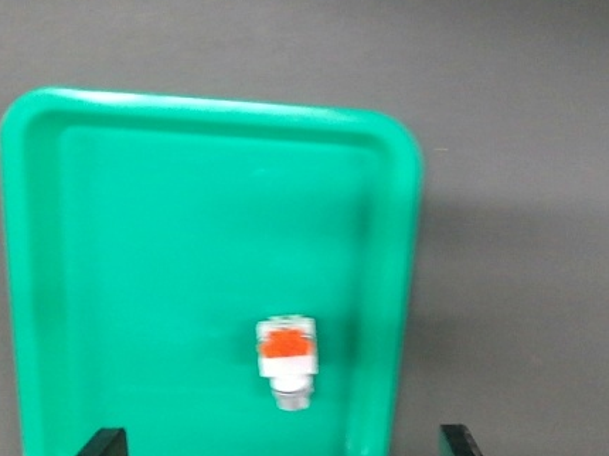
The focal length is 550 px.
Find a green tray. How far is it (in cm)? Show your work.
Location: (146, 265)
Endpoints: (10, 308), (403, 336)
Apparent size = √((403 − 10)² + (336 − 308)²) = 394 px
Real size ≈ 26.9 cm
Distance from the camera = focal length × real size ÷ apparent size = 550 × 26.9 ÷ 394 = 37.6 cm
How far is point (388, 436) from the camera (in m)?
0.40
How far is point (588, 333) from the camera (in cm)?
40.7
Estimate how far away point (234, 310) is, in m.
0.40
